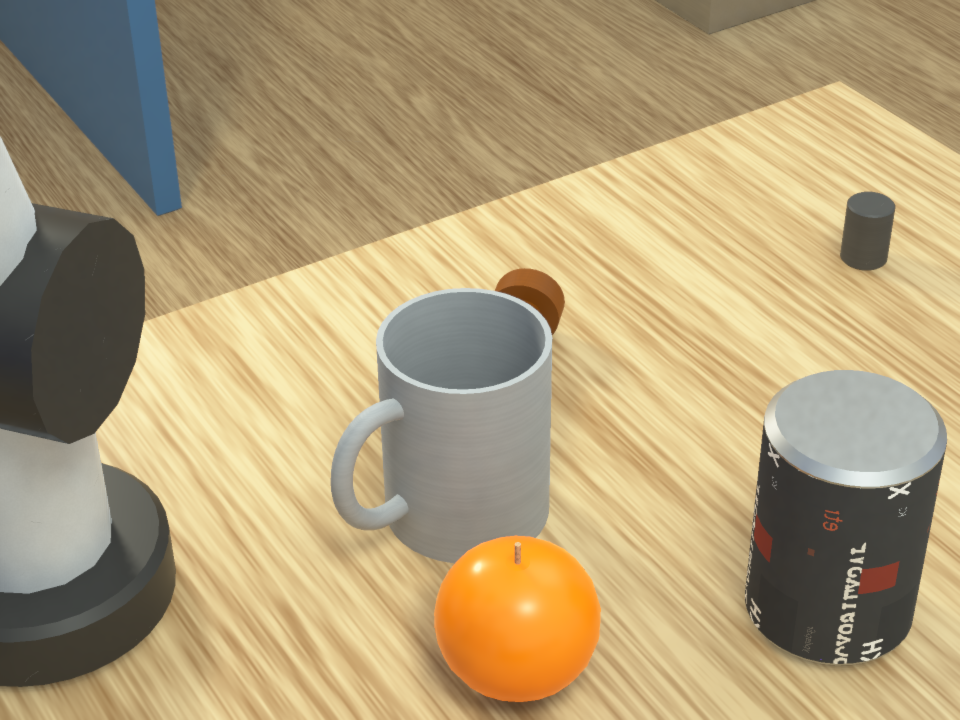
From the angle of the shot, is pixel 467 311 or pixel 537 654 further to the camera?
pixel 467 311

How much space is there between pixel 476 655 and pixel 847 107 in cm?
56.7

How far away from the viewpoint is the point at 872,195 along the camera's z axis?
1008 millimetres

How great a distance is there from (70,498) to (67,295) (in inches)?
4.29

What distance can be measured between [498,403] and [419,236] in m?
0.29

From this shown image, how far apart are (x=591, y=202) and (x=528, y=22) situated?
6.029 ft

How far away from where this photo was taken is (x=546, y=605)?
72.7 centimetres

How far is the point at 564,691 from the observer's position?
76.8 cm

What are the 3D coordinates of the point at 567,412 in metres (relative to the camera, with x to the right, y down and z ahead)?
(0.044, 0.027, 0.917)

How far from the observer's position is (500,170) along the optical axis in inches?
98.62

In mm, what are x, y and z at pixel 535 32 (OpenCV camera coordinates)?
(87, -514, 2831)

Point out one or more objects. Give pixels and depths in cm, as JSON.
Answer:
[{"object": "mug", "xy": [456, 437], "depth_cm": 78.5}]

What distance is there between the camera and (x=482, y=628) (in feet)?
2.38

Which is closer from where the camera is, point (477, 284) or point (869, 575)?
point (869, 575)

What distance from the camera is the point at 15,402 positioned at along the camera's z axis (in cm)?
68.0

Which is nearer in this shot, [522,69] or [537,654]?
[537,654]

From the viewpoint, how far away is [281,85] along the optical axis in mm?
2704

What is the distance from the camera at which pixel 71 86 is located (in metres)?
2.56
